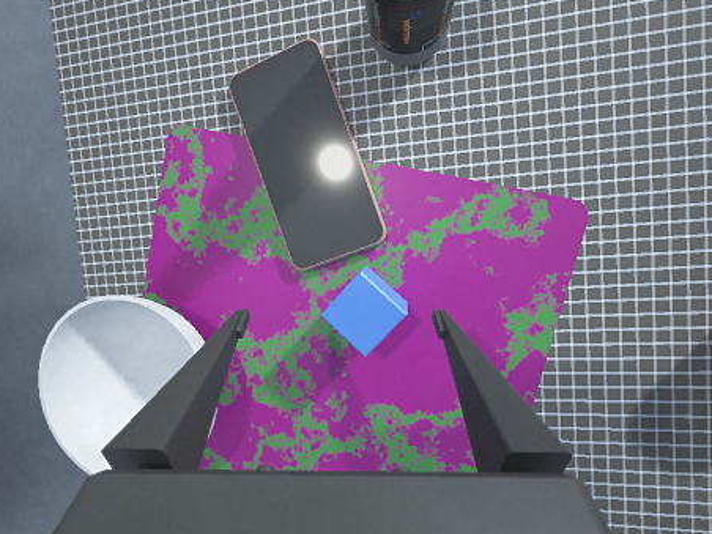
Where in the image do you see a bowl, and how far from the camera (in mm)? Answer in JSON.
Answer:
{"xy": [109, 370], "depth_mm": 276}

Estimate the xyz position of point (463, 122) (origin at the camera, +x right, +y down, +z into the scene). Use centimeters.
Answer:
(7.3, -9.9, 23.1)

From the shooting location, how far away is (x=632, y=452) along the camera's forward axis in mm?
238

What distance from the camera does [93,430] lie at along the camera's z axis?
0.861 feet

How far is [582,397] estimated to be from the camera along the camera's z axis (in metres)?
0.238

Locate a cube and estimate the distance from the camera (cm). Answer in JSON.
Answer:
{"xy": [366, 311], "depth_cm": 21.2}

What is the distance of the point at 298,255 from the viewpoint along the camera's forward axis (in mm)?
246

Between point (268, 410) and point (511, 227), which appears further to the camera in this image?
point (268, 410)

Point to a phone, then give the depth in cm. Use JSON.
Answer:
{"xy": [306, 156], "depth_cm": 23.9}

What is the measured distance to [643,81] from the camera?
0.705 feet

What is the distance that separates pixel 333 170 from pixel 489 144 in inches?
4.23

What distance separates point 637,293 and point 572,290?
38mm

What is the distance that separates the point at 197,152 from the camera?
0.847ft

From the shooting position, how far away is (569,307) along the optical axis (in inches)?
9.20

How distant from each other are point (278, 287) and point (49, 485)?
140.7cm

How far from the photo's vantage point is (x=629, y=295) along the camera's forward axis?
8.98 inches

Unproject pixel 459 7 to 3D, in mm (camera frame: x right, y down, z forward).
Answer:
(68, -174, 224)

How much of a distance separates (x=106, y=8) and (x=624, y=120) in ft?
1.280
